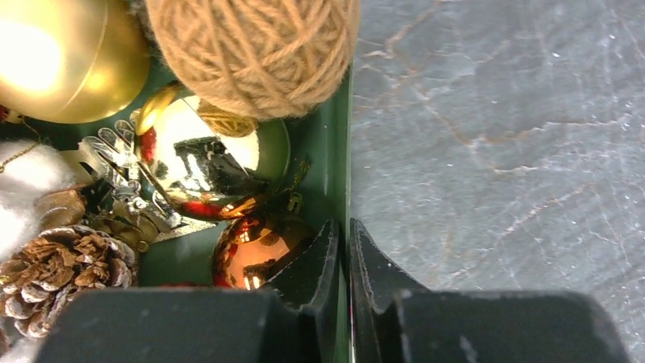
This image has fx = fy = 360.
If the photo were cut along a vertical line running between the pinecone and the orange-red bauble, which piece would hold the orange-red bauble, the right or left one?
right
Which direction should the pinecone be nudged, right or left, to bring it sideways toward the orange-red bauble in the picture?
right
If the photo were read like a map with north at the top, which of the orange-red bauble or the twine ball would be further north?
the twine ball
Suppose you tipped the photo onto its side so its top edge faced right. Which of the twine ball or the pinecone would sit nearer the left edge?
the pinecone
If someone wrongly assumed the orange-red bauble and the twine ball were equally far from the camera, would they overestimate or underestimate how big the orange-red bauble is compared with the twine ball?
underestimate
